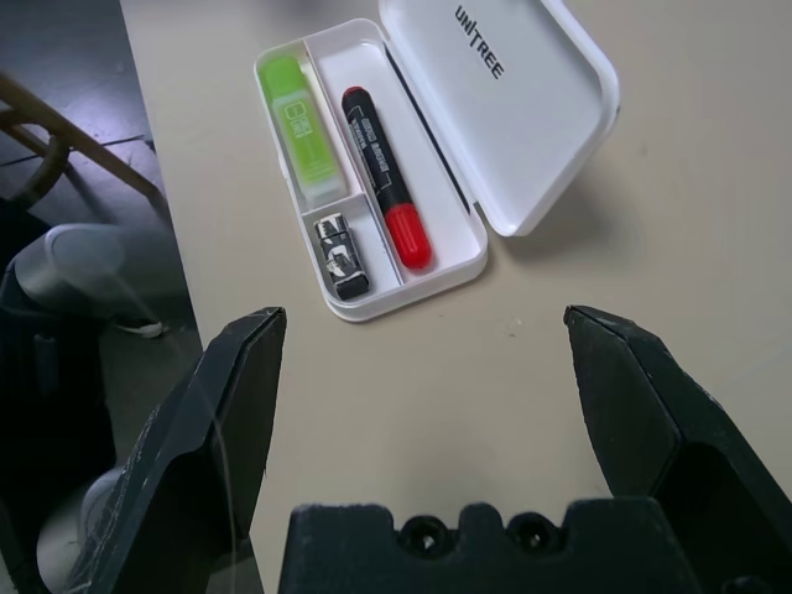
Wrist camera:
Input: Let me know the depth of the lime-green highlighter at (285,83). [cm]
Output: 30.0 cm.
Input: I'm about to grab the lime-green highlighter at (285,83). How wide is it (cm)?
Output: 2.5 cm.
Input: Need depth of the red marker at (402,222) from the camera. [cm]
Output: 24.7 cm.
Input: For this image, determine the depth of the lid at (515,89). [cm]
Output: 21.9 cm.
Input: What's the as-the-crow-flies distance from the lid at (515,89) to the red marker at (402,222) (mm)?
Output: 80 mm.
